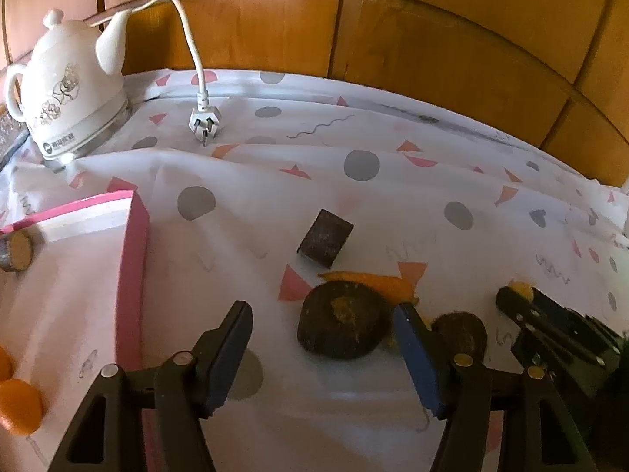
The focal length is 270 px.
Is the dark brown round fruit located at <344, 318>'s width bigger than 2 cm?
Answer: Yes
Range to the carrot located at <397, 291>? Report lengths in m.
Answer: 0.150
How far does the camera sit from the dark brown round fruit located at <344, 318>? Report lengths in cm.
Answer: 12.7
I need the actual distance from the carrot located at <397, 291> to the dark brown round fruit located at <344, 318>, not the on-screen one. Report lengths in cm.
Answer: 4.1
